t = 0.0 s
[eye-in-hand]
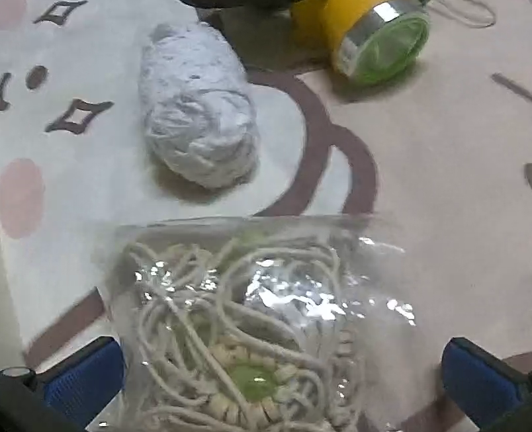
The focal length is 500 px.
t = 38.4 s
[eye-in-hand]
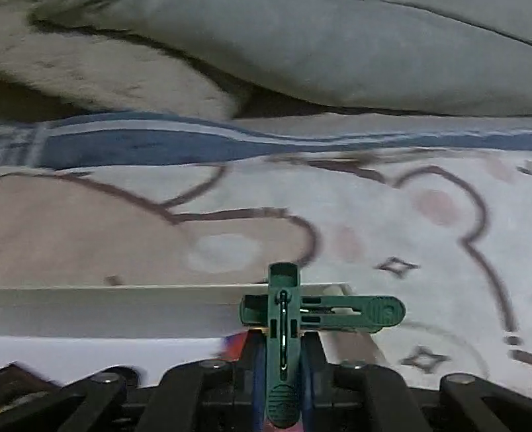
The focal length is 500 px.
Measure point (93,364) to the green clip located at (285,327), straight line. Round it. approx. 0.26 m
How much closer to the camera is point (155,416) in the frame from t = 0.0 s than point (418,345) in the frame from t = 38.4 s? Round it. 0.22 m
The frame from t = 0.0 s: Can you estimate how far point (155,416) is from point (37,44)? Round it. approx. 0.24 m
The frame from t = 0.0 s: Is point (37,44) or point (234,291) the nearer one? point (234,291)
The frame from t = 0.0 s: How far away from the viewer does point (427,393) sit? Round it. approx. 0.16 m
